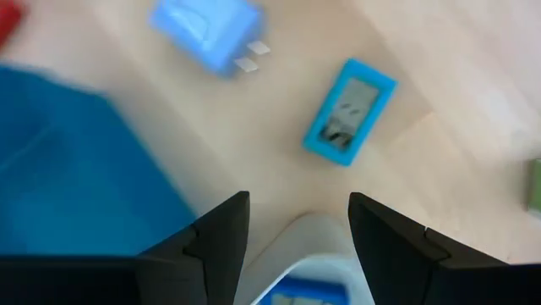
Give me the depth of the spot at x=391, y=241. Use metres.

~0.074 m.

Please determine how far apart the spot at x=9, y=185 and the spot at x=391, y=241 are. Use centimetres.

~28.7 cm.

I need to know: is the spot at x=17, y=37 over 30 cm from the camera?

No.

